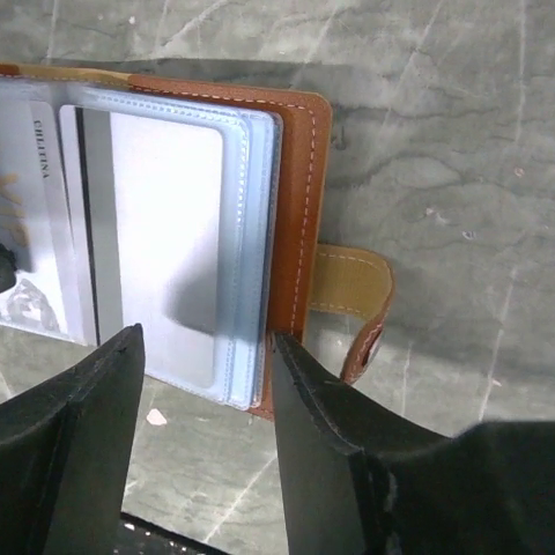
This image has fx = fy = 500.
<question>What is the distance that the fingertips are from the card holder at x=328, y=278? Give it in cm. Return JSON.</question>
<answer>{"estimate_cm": 4.1}</answer>
